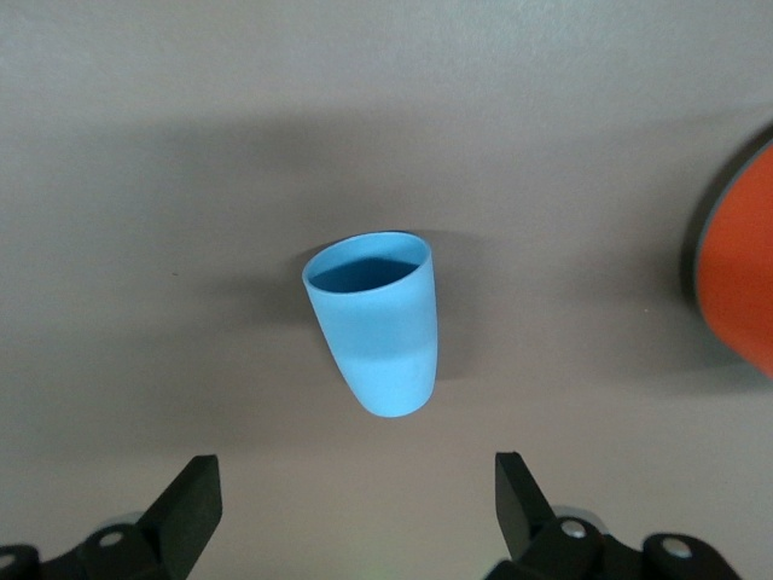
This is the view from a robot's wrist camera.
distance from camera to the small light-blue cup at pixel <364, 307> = 260 millimeters
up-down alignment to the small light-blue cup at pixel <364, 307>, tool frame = up by 40 millimeters
